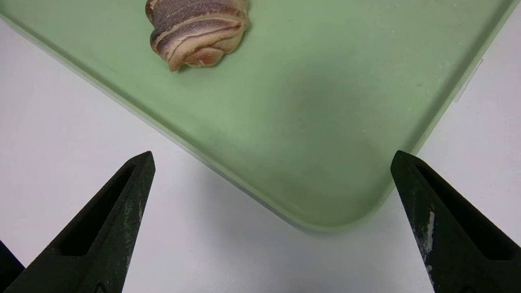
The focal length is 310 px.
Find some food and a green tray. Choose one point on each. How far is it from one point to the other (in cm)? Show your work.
Food: pixel (201, 27), depth: about 18.7 cm
Green tray: pixel (330, 92), depth: about 19.8 cm
Difference across the image: about 8.9 cm
Depth difference = 19.8 - 18.7 = 1.1 cm
Distance = sqrt(difference across the image^2 + depth difference^2) = sqrt(8.9^2 + 1.1^2) = 9.0 cm
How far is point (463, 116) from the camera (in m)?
0.178
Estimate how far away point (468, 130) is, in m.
0.176
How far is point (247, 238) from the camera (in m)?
0.194
